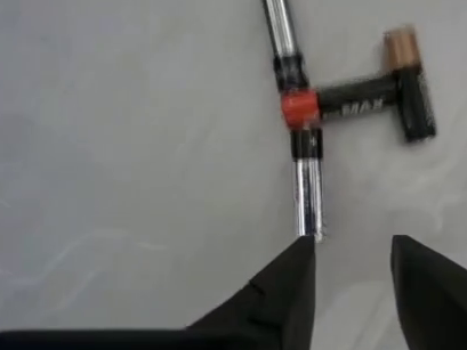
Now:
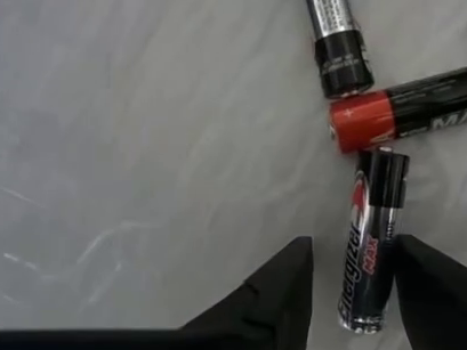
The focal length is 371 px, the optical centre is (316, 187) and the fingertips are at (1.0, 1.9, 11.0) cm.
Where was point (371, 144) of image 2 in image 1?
[306, 122]
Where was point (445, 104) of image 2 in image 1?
[351, 99]
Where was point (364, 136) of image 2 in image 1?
[301, 115]
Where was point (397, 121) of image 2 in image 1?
[320, 107]
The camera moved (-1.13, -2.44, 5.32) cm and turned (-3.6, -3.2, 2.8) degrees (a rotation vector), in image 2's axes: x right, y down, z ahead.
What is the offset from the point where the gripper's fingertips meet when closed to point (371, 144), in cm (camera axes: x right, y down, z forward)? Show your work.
Match in image 1: (306, 122)
Lens distortion: small
With the camera's turn undone = (306, 122) rotated by (3.6, 3.2, -2.8) degrees = (323, 98)
Shift in x = 323 - 371 = -48 px
Pixels from centre = 323 - 316 = 7 px
Depth = (focal length * move right - pixels from centre * move ahead) / shift = (371 * (-1.13) - 7 * 5.32) / (-48) = (-419.23 - 37.24) / (-48) = -456.47 / (-48) = 9.5 cm
Right of the camera = (x - centre x) * depth / focal length = (371 - 316) * 9.5 / 371 = 1.4 cm
Down from the camera = (y - centre y) * depth / focal length = (144 - 187) * 9.5 / 371 = -1.1 cm
From the fingertips = (right, down, depth) - fingertips = (1.4, -1.1, 9.5) - (1.0, 1.9, 11.0) = (0.4, -3.0, -1.5) cm
Would closing now pinch that exact spot? no
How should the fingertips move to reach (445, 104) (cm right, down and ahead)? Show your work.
Match in image 1: (351, 99)
Lens distortion: small
With the camera's turn undone = (351, 99) rotated by (3.6, 3.2, -2.8) degrees = (368, 71)
Shift in x = 368 - 445 = -77 px
Pixels from centre = 368 - 316 = 52 px
Depth = (focal length * move right - pixels from centre * move ahead) / shift = (371 * (-1.13) - 52 * 5.32) / (-77) = (-419.23 - 276.64) / (-77) = -695.87 / (-77) = 9.0 cm
Right of the camera = (x - centre x) * depth / focal length = (445 - 316) * 9.0 / 371 = 3.1 cm
Down from the camera = (y - centre y) * depth / focal length = (104 - 187) * 9.0 / 371 = -2.0 cm
From the fingertips = (right, down, depth) - fingertips = (3.1, -2.0, 9.0) - (1.0, 1.9, 11.0) = (2.1, -3.9, -2.0) cm
Would closing now pinch that exact spot? no
